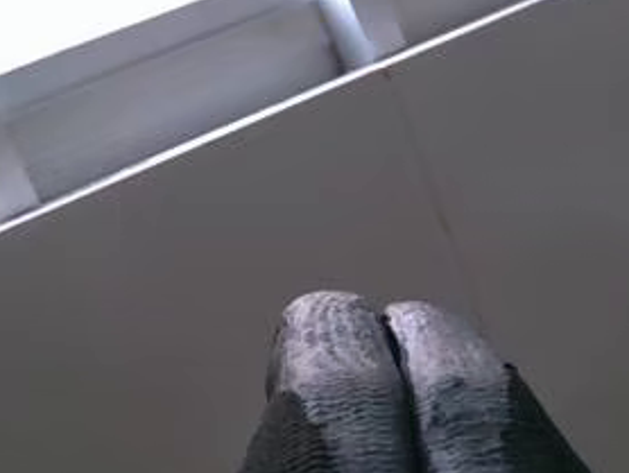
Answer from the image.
[request] Could you estimate how far the spot at pixel 159,247 is from the camera? A rough figure will do.
[reply] 30 cm
[request] Determine whether the spot at pixel 229,46 is located at a distance greater than 30 cm from the camera.
[reply] yes
[request] Kindly provide the distance between the spot at pixel 566,134 and the spot at pixel 494,401. A rough figure will do.
[reply] 31 cm
[request] Which is nearest the camera out of the spot at pixel 320,422 and the spot at pixel 566,134?
[reply] the spot at pixel 320,422
